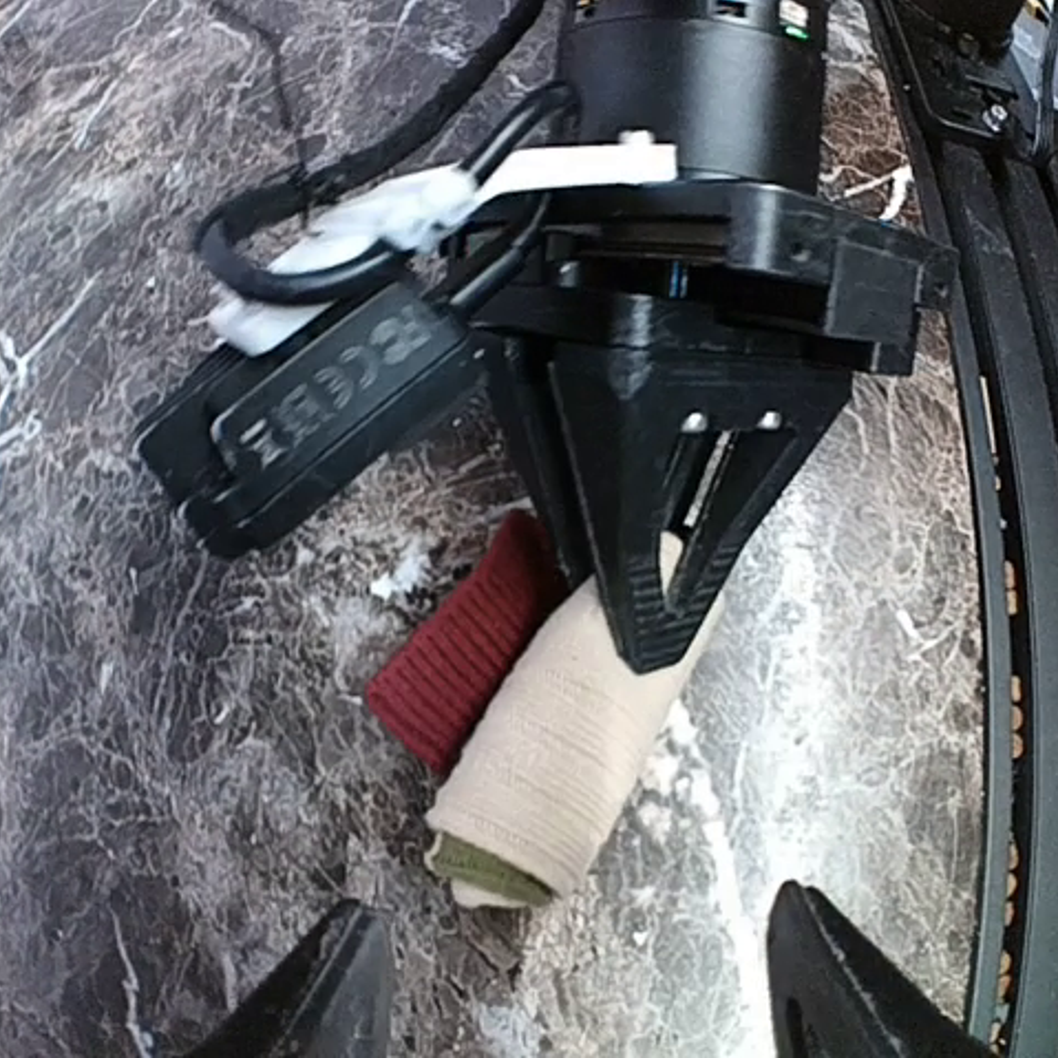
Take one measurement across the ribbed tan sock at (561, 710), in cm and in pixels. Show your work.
Real span ≈ 3.6 cm
Edge pixels: (505, 682), (646, 754)
Span in the image = sqrt((646 - 505)^2 + (754 - 682)^2) = 158 px
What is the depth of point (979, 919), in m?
0.176
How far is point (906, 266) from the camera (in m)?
0.116
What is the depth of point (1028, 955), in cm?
17.1
